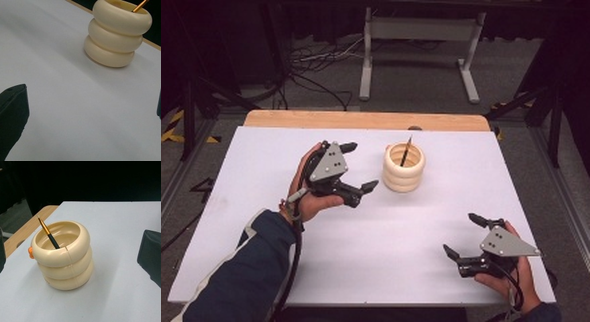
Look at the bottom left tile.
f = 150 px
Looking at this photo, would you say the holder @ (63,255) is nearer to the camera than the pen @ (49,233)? yes
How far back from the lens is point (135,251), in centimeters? ~32.7 centimeters
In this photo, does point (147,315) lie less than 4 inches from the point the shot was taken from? no
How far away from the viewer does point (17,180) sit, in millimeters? ~2391 millimeters
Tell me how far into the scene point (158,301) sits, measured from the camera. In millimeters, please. ~240 millimeters
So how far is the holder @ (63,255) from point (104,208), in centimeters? ~31.7 centimeters
